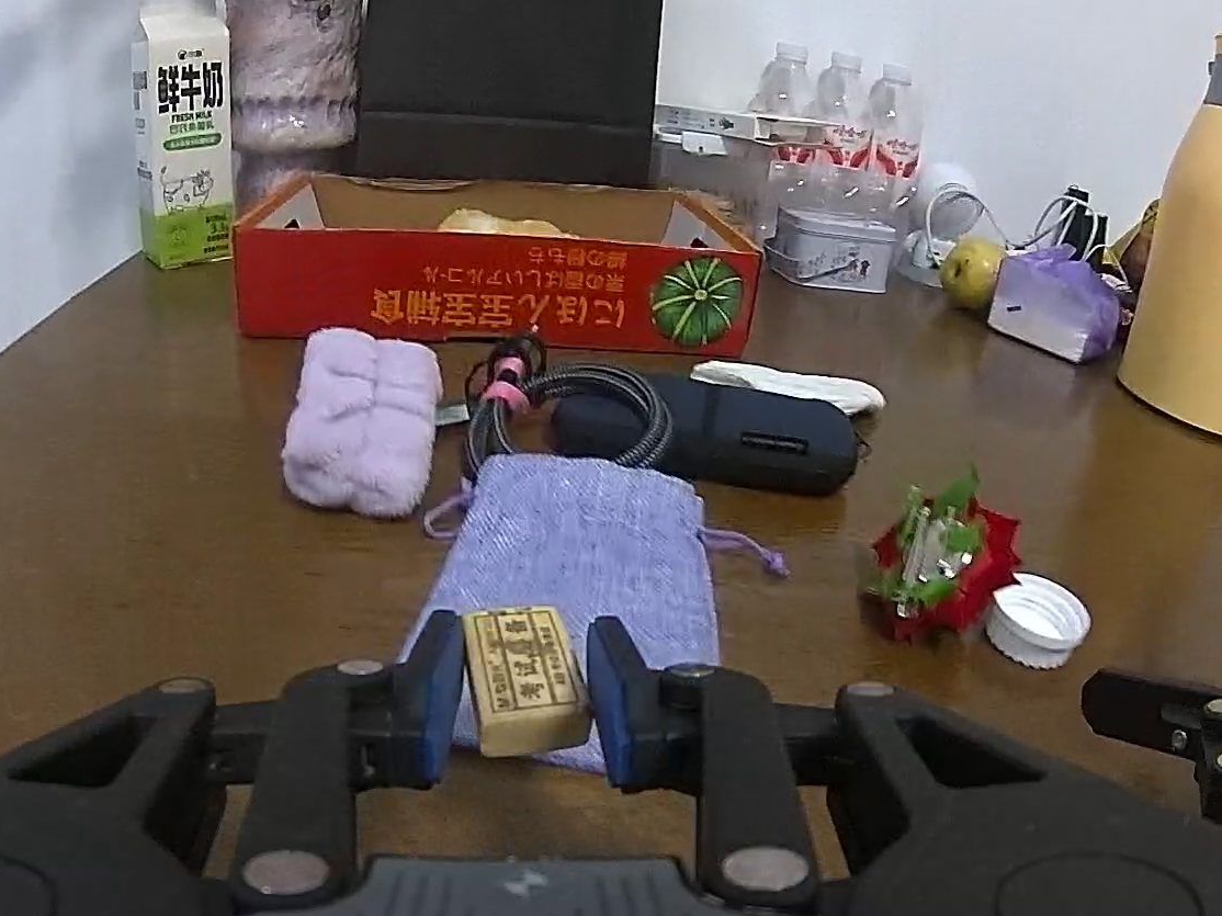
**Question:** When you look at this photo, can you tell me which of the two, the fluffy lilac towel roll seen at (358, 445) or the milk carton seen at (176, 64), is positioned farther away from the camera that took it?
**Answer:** milk carton

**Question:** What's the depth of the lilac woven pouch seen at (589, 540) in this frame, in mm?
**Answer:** 293

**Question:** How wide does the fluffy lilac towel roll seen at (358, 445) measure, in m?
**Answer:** 0.056

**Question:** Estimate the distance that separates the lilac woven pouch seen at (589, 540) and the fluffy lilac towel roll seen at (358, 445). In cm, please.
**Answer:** 9.4

